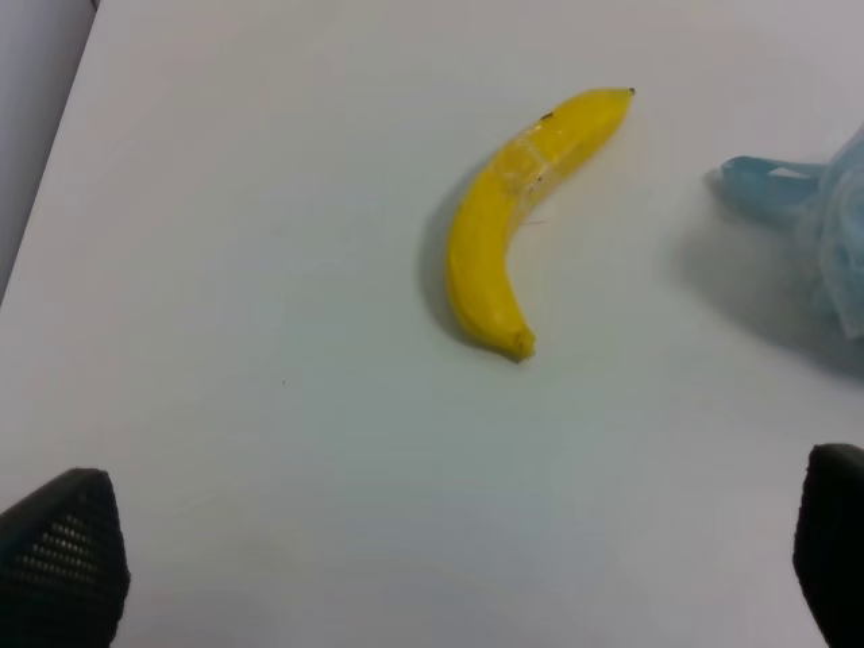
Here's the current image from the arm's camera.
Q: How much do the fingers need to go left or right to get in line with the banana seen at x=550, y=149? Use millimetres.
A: 62 mm right
